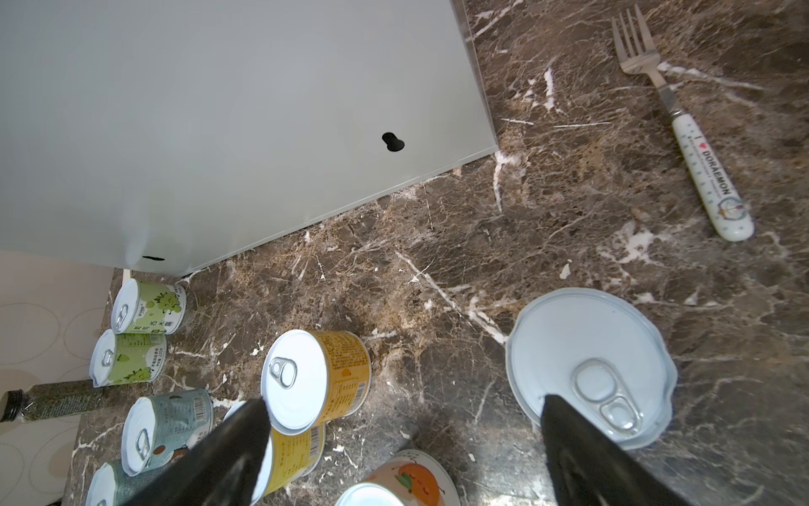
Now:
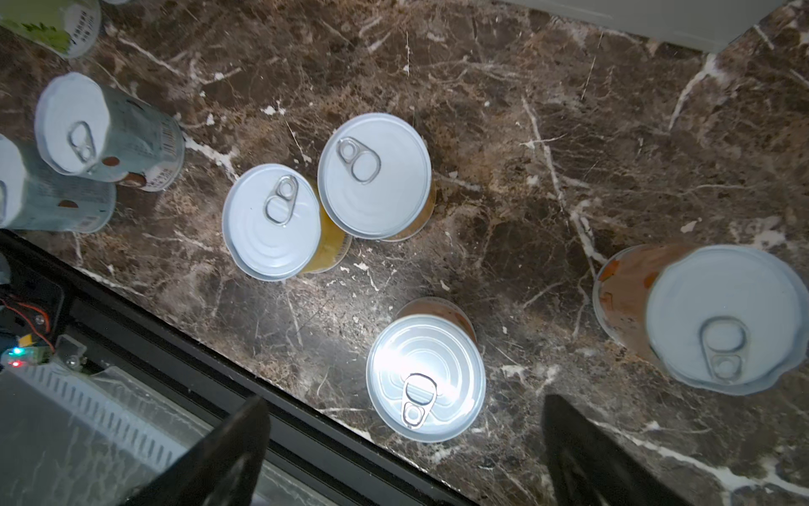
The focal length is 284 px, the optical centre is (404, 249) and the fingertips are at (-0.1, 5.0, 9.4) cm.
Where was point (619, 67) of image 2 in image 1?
[444, 196]
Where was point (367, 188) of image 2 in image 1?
[293, 390]
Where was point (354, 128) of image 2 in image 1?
[277, 349]
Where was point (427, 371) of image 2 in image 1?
out of view
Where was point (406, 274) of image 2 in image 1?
[373, 439]
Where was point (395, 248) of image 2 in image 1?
[357, 418]
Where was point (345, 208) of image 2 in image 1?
[284, 414]
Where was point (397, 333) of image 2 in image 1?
out of view
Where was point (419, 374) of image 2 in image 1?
out of view
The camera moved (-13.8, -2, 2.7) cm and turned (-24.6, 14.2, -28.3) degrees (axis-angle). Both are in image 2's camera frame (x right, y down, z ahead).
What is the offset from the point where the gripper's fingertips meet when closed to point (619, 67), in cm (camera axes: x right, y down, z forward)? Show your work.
Same point in image 1: (444, 196)
Lens distortion: small
Corrected for the turn = (444, 196) rotated by (24.6, -14.2, 28.3) degrees = (433, 70)
Parallax in x = 433 - 619 = -186 px
Pixels from centre = 433 - 404 = 29 px
Depth = (focal length × move right - pixels from centre × move ahead) / parallax = (284 × (-13.8) - 29 × 2.7) / (-186) = (-3919.2 - 78.3) / (-186) = -3997.5 / (-186) = 21.5 cm
Right of the camera ≈ 16.3 cm
Down from the camera ≈ -13.0 cm
Offset = (right, down, depth) - fingertips = (16.3, -13.0, 21.5) - (-0.1, 5.0, 9.4) = (16.4, -18.0, 12.1) cm
Between the fingers? no
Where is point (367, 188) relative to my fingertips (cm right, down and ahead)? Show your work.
Same point in image 1: (293, 390)
Lens distortion: small
Corrected for the turn = (293, 390) rotated by (24.6, -14.2, 28.3) degrees = (185, 182)
Parallax in x = 185 - 367 = -182 px
Pixels from centre = 185 - 404 = -219 px
Depth = (focal length × move right - pixels from centre × move ahead) / parallax = (284 × (-13.8) - (-219) × 2.7) / (-182) = (-3919.2 - (-591.3)) / (-182) = -3327.9 / (-182) = 18.3 cm
Right of the camera ≈ -2.4 cm
Down from the camera ≈ -3.7 cm
Offset = (right, down, depth) - fingertips = (-2.4, -3.7, 18.3) - (-0.1, 5.0, 9.4) = (-2.3, -8.7, 8.9) cm
Between the fingers? no
